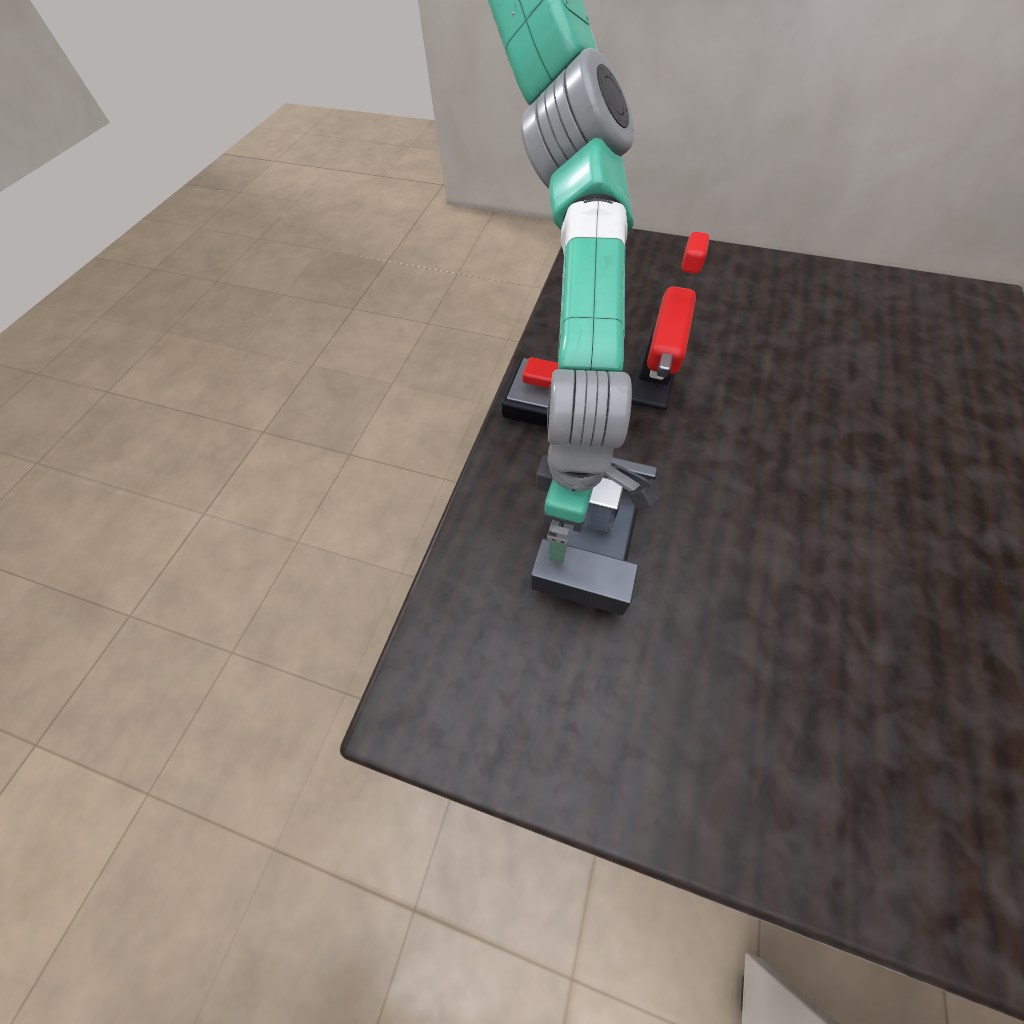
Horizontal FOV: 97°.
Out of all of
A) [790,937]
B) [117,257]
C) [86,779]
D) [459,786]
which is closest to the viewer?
[459,786]

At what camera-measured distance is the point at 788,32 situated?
5.587 ft

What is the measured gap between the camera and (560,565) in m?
0.628

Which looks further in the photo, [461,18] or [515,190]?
[515,190]

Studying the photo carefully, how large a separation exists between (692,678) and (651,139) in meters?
2.489

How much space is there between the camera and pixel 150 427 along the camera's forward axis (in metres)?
1.883

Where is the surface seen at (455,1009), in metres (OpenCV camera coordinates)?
(-0.128, 1.130, 1.023)

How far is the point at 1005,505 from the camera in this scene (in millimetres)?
756

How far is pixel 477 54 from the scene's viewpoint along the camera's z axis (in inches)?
80.07

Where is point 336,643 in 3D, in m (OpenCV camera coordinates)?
(-0.557, 0.417, 1.429)

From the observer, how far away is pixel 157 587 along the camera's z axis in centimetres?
153.7

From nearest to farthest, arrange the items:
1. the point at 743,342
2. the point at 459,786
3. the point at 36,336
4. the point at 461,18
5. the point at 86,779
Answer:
the point at 459,786 < the point at 743,342 < the point at 86,779 < the point at 461,18 < the point at 36,336

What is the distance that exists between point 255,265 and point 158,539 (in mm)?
1625

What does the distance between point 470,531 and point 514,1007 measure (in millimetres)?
1125

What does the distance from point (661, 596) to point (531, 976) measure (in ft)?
3.372

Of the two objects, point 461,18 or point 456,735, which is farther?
point 461,18

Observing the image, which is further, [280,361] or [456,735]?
[280,361]

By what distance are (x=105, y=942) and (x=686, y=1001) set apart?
138.6 cm

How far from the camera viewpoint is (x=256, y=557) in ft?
5.189

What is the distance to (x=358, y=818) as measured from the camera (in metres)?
1.203

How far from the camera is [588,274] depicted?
17.66 inches

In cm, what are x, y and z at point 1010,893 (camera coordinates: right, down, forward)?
(57.1, 43.7, 51.6)

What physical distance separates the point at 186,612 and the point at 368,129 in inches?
135.06
